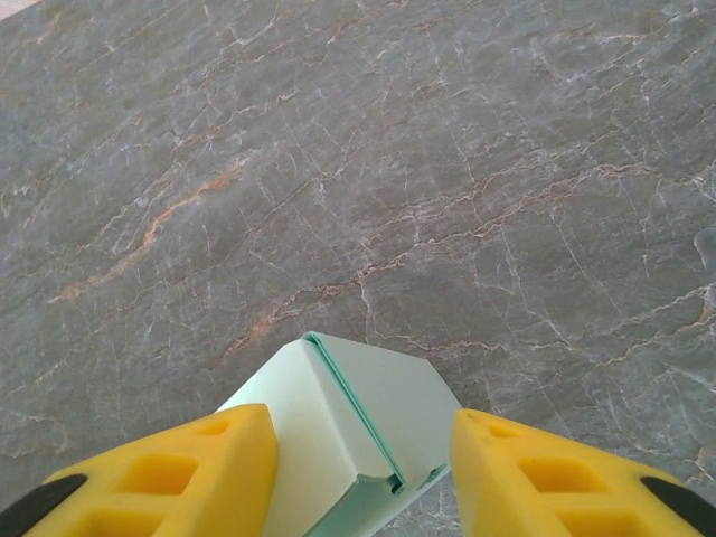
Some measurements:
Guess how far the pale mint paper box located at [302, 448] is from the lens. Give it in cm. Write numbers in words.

Nine centimetres

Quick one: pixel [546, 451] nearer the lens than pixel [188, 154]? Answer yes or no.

Yes

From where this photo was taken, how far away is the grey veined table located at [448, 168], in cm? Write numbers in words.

Twenty-one centimetres

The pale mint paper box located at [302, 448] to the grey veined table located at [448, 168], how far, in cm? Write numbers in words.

Sixteen centimetres

